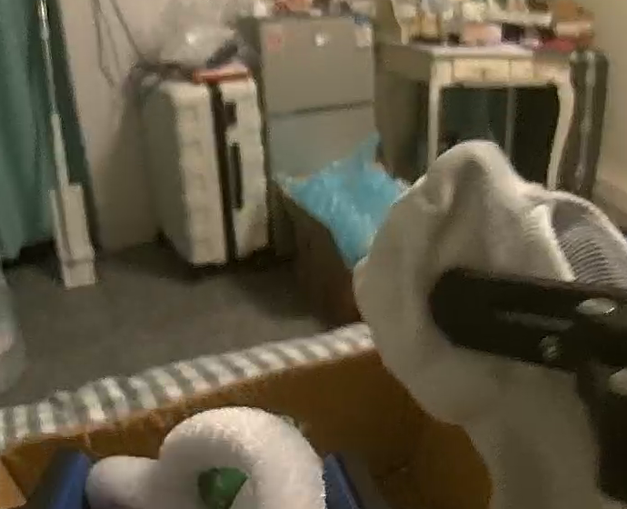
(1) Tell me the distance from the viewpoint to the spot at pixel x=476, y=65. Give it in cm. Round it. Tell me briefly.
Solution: The camera is 181 centimeters from the spot at pixel x=476, y=65.
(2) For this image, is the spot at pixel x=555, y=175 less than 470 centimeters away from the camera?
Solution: Yes.
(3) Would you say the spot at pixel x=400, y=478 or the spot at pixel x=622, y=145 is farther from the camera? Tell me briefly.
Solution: The more distant is the spot at pixel x=622, y=145.
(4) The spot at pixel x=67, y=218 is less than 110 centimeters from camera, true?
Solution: No.
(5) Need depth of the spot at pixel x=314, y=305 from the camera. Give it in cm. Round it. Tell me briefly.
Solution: Looks like 165 centimeters.
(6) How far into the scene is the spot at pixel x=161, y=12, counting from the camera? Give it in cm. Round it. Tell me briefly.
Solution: I'd estimate 170 centimeters.
